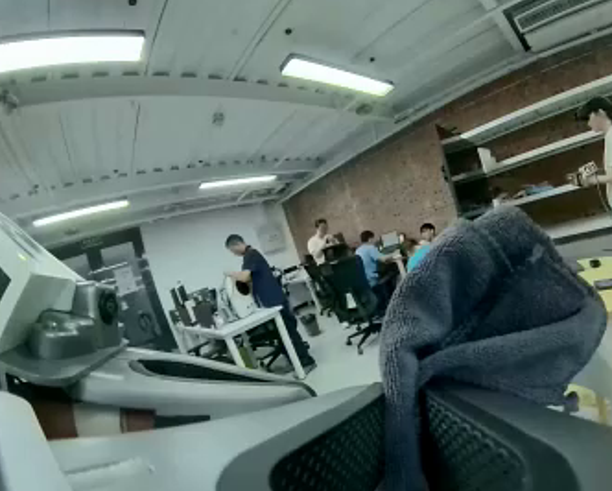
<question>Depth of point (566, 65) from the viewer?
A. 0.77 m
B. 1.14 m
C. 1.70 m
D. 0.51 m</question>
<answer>C. 1.70 m</answer>
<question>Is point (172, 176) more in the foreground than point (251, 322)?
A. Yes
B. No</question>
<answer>B. No</answer>
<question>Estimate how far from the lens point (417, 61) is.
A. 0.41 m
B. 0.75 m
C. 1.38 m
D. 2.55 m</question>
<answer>D. 2.55 m</answer>
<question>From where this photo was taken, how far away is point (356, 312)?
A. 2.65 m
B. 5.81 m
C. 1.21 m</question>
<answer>A. 2.65 m</answer>
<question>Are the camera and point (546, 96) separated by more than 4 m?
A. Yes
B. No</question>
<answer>B. No</answer>
